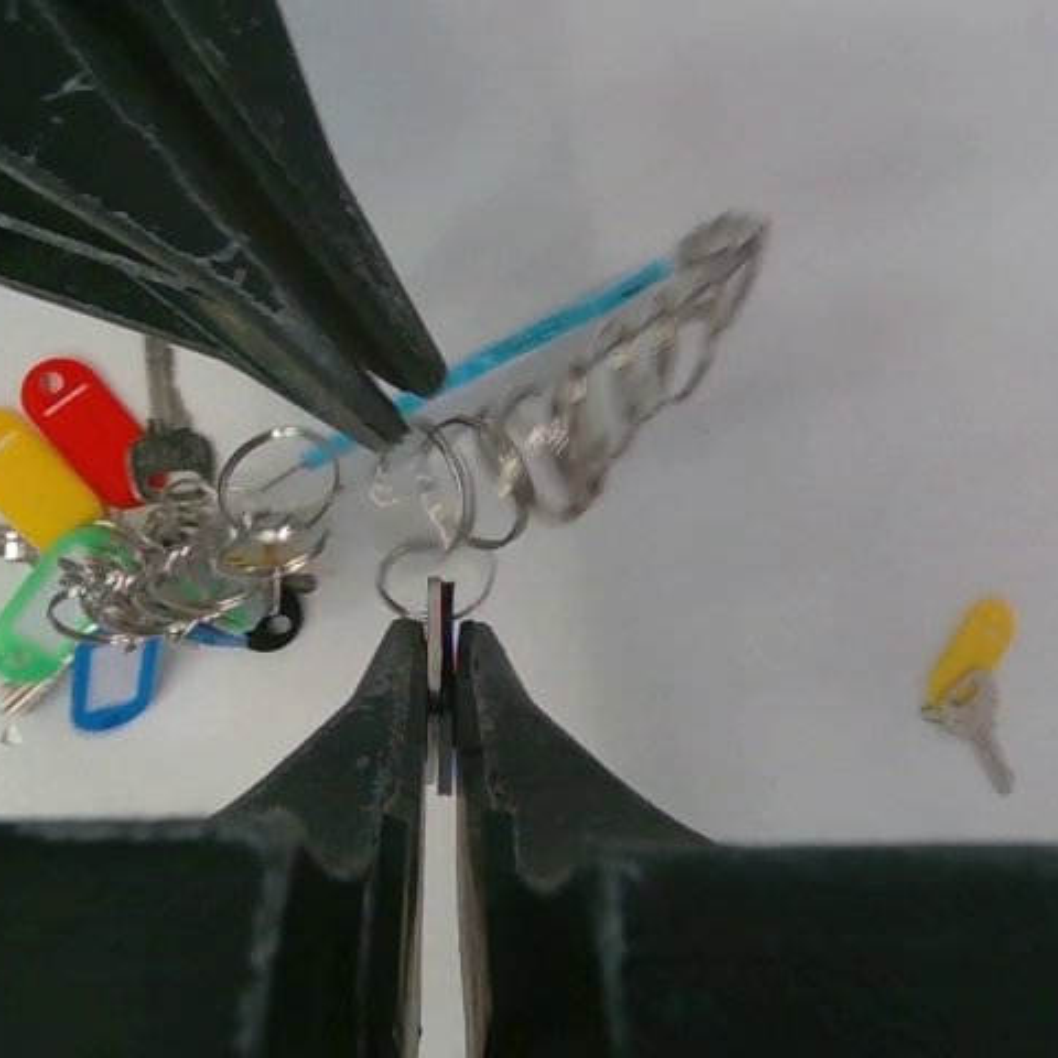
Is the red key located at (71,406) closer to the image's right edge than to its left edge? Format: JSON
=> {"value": "no"}
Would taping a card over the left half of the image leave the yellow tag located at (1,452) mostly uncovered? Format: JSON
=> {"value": "no"}
